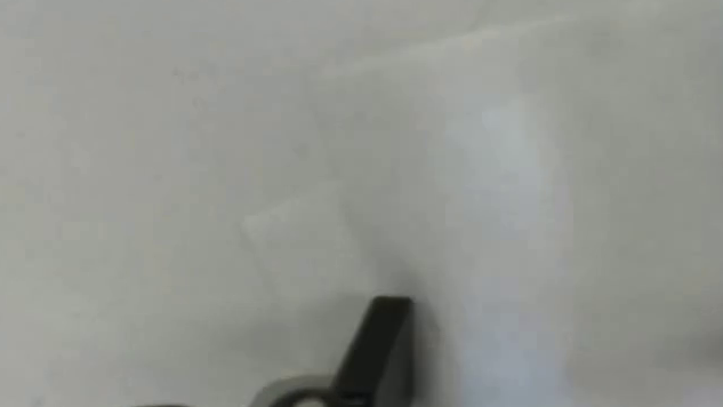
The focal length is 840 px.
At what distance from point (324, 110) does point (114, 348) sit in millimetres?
59

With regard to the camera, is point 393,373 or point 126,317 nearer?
point 393,373

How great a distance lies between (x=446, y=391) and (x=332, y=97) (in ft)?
0.191

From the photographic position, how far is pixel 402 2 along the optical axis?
14.8 centimetres

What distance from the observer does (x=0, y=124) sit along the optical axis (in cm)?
15.5

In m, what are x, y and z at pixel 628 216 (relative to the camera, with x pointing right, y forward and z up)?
(0.049, 0.149, -0.002)

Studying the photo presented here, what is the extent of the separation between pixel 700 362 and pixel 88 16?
4.99 inches

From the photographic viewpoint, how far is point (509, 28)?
5.81 inches

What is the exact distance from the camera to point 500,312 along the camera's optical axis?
153mm

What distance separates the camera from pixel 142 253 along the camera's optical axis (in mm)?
157

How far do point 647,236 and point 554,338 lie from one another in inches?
1.01

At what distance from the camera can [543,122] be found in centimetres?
14.9

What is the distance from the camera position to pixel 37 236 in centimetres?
15.7

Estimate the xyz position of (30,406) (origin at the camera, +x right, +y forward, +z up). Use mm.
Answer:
(-61, 162, -38)

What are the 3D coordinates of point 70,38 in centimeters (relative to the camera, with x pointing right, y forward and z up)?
(-5.0, 15.2, 2.8)

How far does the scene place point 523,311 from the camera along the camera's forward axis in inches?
6.00

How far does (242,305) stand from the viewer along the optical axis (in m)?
0.157

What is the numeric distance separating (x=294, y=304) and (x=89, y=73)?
54 millimetres

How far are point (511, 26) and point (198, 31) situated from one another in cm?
5.5
